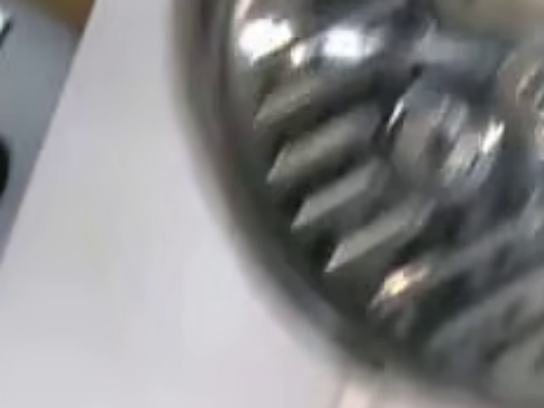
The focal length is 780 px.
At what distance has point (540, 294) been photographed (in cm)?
32.2

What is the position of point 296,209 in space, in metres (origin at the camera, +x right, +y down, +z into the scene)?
(0.011, 0.003, 0.329)

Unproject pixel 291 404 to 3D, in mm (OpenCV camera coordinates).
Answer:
(12, 119, 457)

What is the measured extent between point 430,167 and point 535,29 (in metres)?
0.082

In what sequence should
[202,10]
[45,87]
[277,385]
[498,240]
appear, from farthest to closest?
[45,87]
[277,385]
[498,240]
[202,10]

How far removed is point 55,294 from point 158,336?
6.5cm

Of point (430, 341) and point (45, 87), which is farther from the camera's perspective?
point (45, 87)

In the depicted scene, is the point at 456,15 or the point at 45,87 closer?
the point at 456,15

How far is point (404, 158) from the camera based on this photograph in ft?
1.102

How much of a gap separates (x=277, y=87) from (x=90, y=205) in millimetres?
193

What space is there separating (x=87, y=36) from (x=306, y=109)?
22.5 cm

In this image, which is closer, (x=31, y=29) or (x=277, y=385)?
(x=277, y=385)

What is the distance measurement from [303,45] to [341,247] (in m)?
0.089

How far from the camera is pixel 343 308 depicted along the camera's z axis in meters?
0.318

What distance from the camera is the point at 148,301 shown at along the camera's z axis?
18.74 inches

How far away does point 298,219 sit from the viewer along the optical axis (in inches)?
12.91

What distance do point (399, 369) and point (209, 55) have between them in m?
0.138

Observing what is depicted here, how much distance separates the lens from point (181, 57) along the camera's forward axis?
277 mm

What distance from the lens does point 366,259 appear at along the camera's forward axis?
12.81 inches

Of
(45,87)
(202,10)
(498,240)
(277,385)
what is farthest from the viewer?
(45,87)

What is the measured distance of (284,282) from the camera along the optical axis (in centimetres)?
27.0

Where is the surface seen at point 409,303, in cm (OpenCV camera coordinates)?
(5.8, 4.2, 32.1)

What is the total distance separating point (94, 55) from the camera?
0.513m
